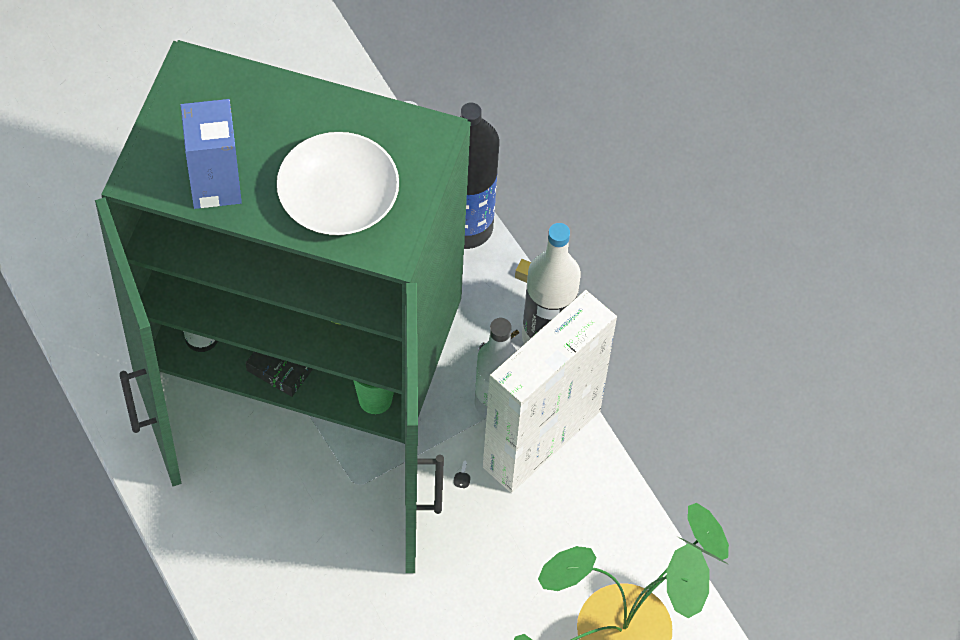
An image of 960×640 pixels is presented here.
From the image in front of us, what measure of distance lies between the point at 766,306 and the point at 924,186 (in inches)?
16.77

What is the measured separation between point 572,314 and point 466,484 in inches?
13.54

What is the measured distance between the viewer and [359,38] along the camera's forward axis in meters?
4.436

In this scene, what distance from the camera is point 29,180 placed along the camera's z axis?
347.2cm

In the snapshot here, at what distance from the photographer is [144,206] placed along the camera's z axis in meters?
2.895

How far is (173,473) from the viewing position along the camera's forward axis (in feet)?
10.443

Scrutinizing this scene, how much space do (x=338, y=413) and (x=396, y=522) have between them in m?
0.191

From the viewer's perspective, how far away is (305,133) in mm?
2960

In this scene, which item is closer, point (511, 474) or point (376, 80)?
point (511, 474)

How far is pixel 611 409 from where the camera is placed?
404.6 cm

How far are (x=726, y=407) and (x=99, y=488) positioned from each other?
3.747 feet

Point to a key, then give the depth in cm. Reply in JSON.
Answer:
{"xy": [462, 477], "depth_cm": 324.2}

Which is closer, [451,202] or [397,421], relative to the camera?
[451,202]

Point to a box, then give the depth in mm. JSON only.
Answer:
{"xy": [211, 153], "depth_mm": 2790}

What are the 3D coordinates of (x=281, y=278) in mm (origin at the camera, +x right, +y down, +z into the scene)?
(-271, -57, 3028)

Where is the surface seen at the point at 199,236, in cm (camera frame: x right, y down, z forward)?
(-38.7, -11.5, 305.7)

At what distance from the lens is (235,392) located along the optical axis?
329.5 centimetres

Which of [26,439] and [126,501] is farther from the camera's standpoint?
[26,439]

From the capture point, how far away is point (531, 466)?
3220mm
